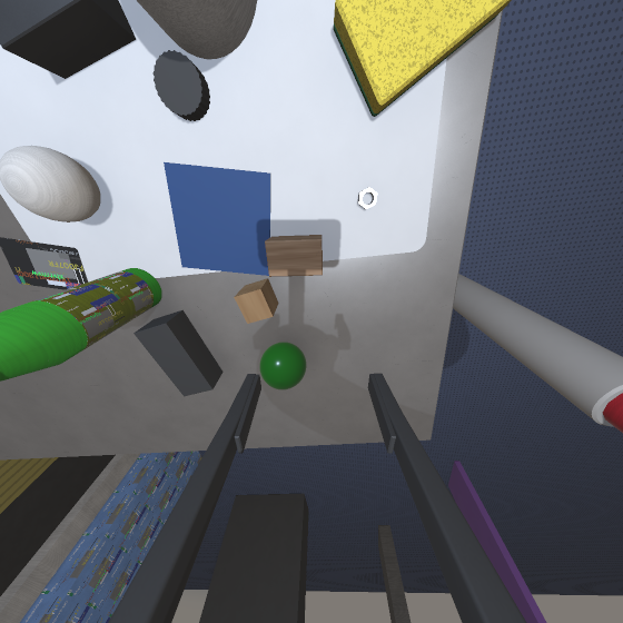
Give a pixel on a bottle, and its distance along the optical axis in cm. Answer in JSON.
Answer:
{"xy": [71, 320], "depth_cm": 16.7}

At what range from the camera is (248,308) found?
0.23 meters

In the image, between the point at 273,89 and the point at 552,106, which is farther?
the point at 552,106

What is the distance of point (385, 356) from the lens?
29.2cm

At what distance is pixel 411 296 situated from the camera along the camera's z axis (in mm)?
253

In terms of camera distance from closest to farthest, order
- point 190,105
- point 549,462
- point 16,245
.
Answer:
point 190,105, point 16,245, point 549,462

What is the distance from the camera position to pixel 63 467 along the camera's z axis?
1.26 metres

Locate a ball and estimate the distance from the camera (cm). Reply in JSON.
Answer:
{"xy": [283, 365], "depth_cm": 24.1}

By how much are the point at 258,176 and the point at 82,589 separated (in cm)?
154.5

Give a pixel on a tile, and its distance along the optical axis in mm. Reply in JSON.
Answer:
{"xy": [220, 217], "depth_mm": 220}

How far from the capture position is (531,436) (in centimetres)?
135.4

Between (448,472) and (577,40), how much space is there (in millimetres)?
2131

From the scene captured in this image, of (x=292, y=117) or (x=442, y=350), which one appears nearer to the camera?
(x=292, y=117)

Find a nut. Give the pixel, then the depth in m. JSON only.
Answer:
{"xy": [373, 198], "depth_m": 0.204}

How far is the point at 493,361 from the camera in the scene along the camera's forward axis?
1.11 m

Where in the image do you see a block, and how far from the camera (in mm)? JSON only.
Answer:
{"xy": [295, 255], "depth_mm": 201}

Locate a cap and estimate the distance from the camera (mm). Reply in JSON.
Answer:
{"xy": [181, 86], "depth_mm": 168}

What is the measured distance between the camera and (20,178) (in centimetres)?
16.2

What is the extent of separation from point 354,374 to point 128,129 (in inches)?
13.85

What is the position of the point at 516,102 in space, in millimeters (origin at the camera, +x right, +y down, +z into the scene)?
(637, -647, 679)

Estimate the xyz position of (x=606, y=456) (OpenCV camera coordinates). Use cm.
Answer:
(190.6, 93.7, 141.2)

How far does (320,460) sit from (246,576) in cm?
80.7

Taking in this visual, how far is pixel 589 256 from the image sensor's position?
872 mm
